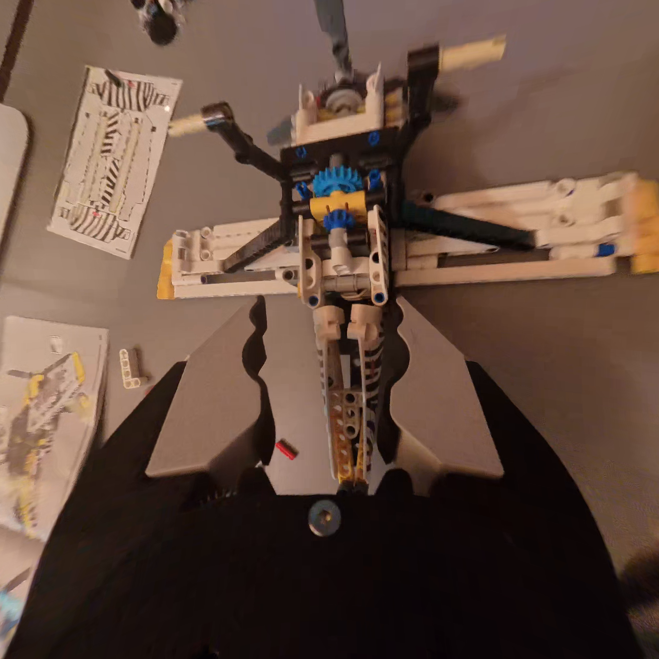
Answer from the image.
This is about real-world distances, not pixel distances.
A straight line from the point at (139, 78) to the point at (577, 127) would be 0.311 m long.
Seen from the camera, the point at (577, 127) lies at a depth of 0.147 m.
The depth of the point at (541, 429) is 0.149 m.
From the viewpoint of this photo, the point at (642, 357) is 0.138 m away.
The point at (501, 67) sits 0.157 m from the camera.
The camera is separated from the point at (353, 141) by 0.120 m.
